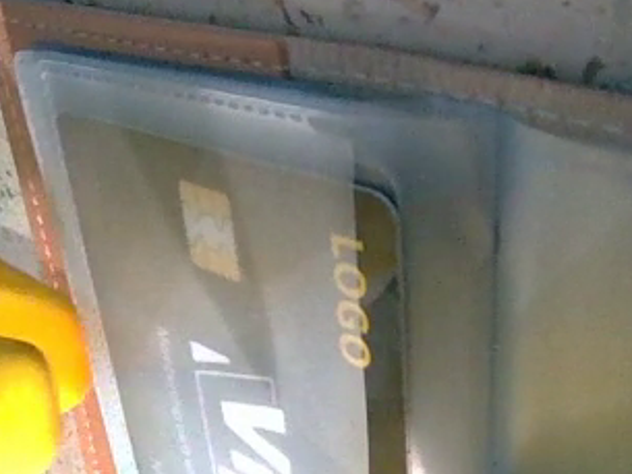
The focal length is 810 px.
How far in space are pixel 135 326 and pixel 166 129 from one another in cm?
3.4

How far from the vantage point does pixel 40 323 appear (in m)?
0.119

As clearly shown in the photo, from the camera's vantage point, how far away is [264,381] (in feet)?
0.333

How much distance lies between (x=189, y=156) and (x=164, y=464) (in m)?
0.058

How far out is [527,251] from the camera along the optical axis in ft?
0.231

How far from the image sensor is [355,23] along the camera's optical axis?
81 millimetres

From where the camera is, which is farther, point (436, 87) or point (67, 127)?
point (67, 127)

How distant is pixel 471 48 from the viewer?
73 millimetres

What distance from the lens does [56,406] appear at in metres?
0.104

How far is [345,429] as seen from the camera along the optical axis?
0.314 ft

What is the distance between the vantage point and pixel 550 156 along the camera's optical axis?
66mm

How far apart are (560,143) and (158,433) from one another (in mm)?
84

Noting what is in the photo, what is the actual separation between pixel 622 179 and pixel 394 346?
0.103 feet

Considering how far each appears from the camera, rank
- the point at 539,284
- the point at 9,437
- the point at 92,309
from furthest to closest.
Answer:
the point at 92,309, the point at 9,437, the point at 539,284

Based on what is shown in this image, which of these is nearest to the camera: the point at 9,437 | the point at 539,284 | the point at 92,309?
the point at 539,284

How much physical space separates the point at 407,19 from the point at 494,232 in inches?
0.87

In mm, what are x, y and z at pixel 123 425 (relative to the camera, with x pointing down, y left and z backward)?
(30, 31, -132)

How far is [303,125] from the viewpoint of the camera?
0.080 metres

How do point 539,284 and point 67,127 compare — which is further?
point 67,127

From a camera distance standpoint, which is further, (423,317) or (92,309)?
(92,309)

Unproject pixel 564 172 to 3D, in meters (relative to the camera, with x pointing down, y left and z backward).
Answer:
(-0.005, -0.021, -0.066)

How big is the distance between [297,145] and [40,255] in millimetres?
74

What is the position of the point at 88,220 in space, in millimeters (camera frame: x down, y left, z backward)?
(-2, 31, -114)
